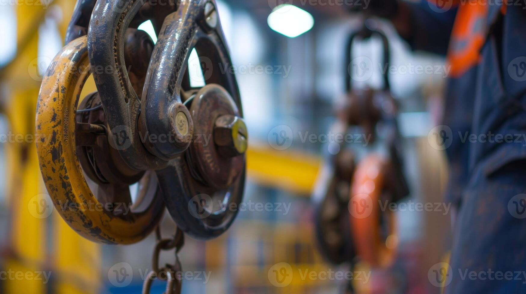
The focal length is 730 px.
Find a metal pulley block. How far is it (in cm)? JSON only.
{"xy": [363, 177], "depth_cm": 140.0}
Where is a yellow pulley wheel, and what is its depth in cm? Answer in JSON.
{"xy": [70, 170], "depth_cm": 80.4}
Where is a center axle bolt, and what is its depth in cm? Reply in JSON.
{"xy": [230, 136], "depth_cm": 89.9}
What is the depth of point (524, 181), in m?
0.98
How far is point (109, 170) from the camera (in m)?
0.85
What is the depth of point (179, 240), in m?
0.91
